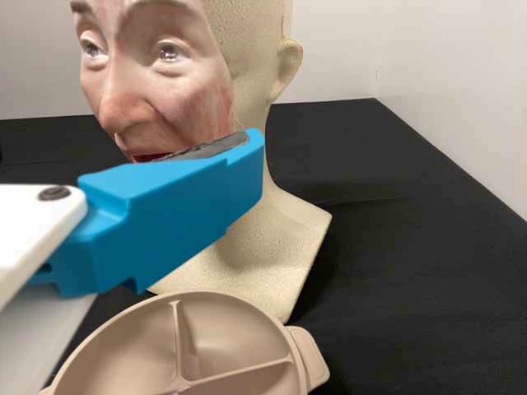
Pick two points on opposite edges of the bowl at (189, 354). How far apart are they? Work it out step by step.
Physical span ≈ 18.0 cm
Edges: (81, 343), (314, 343)
Apparent span = 314 − 81 = 233 px
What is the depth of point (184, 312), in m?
0.320
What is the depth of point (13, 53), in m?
0.855
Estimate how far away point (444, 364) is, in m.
0.301
